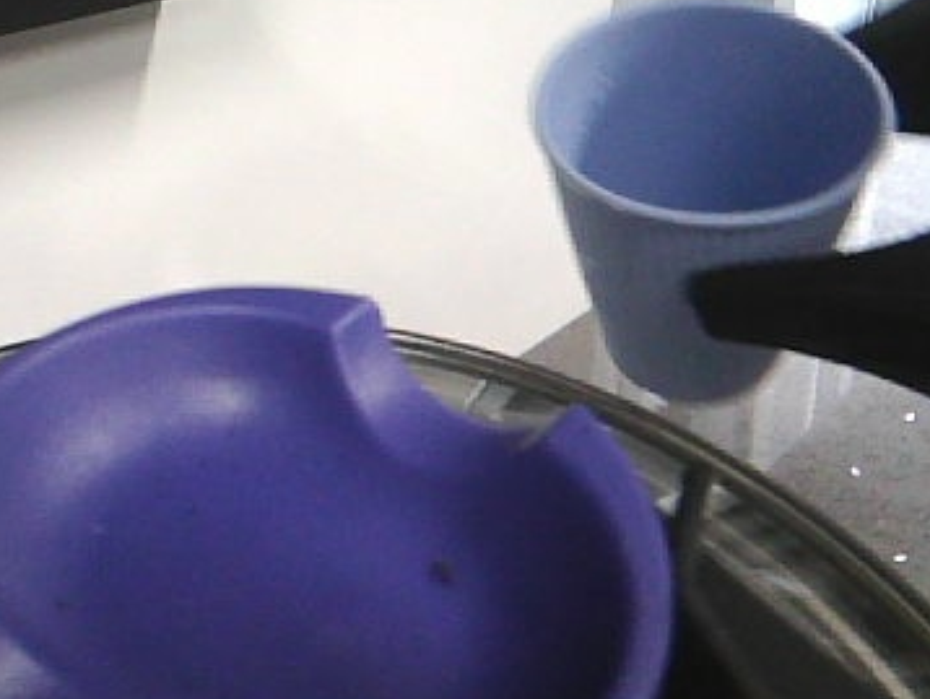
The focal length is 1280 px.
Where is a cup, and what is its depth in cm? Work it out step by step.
Pixel: (710, 131)
Opposite edges: (600, 326), (765, 7)
Size in the image = √((765 − 600)² + (326 − 7)²) = 359 px
Real size ≈ 10.2 cm
Depth = focal length × real size ÷ size in the image = 1280 × 10.2 ÷ 359 = 36.4 cm
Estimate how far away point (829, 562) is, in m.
0.168
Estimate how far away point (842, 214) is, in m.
0.314
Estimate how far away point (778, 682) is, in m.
0.089
